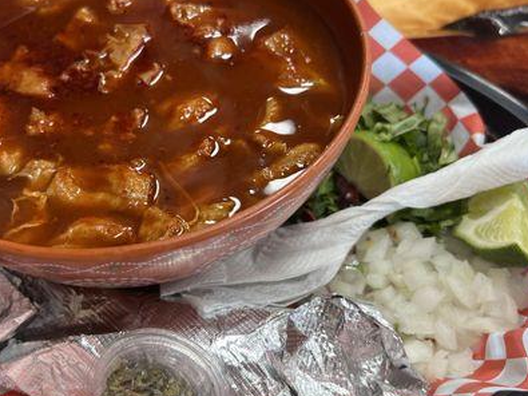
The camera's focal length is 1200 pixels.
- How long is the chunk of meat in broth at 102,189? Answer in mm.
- 43mm
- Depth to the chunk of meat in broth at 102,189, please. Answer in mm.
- 484mm
